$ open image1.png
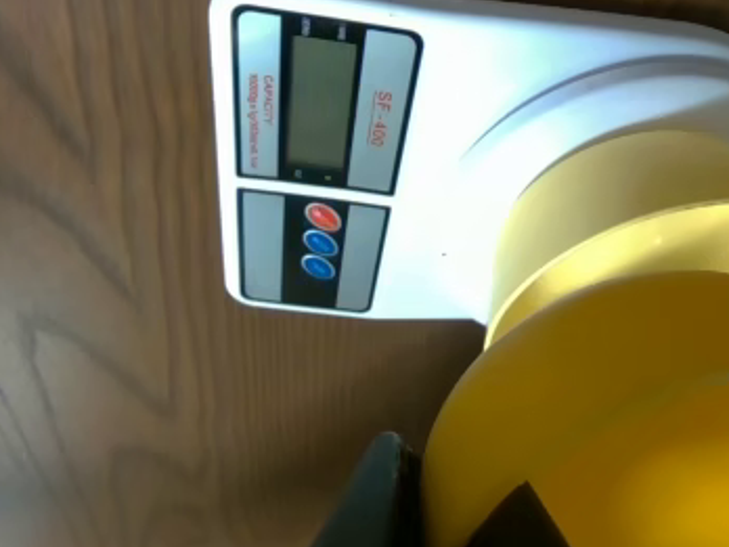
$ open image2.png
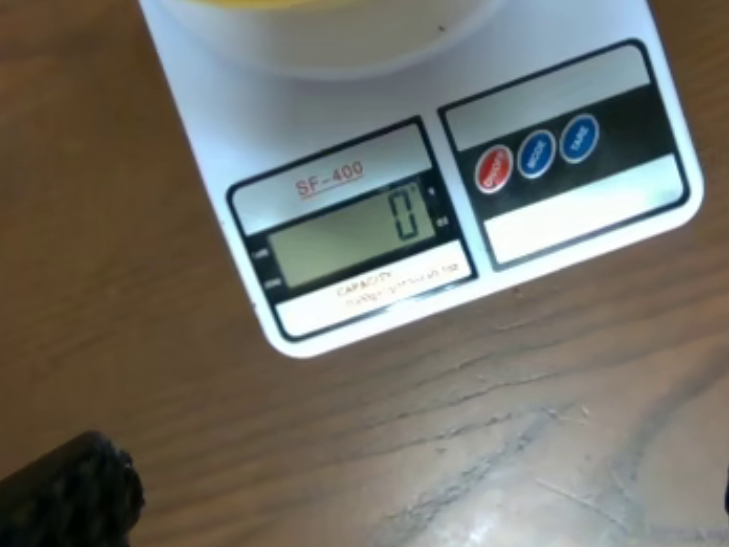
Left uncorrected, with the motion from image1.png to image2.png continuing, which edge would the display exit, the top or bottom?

bottom

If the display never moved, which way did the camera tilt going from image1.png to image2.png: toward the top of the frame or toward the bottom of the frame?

toward the top of the frame

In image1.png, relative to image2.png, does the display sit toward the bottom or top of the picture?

top

